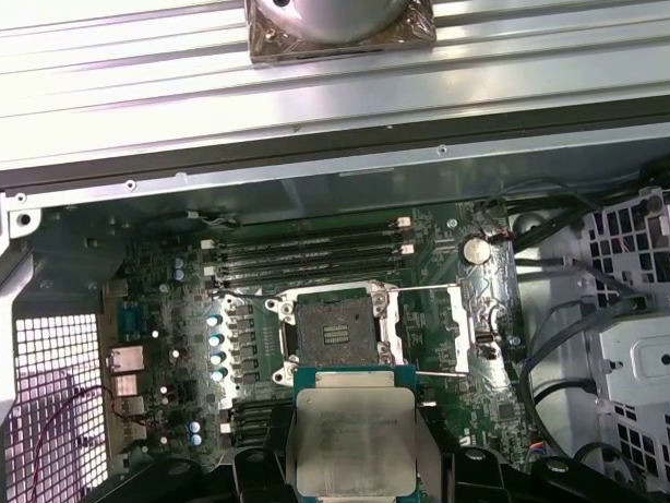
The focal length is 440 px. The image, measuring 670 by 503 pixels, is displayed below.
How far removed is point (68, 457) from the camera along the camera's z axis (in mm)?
249

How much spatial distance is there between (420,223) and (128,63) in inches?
11.14

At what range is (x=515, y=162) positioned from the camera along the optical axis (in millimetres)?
215

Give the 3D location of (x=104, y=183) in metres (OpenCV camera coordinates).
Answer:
(-0.102, -0.030, 0.190)

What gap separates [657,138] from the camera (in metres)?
0.191

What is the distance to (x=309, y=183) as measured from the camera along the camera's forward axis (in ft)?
0.802

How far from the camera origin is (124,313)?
0.324 m

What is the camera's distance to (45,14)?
36.6cm

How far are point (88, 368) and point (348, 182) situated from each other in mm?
208

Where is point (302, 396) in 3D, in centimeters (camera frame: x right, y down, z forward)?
(-1.2, 5.3, 15.8)

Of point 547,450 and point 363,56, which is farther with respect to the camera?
point 363,56

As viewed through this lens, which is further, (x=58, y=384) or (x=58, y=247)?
(x=58, y=384)

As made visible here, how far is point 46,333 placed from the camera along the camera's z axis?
0.245 m

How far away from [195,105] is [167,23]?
0.256 feet

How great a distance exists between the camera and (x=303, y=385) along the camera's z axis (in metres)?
0.159

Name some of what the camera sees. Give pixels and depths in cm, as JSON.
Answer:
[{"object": "cpu", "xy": [355, 441], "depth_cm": 15.7}]

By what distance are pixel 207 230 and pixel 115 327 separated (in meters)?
0.098

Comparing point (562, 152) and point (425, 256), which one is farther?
point (425, 256)
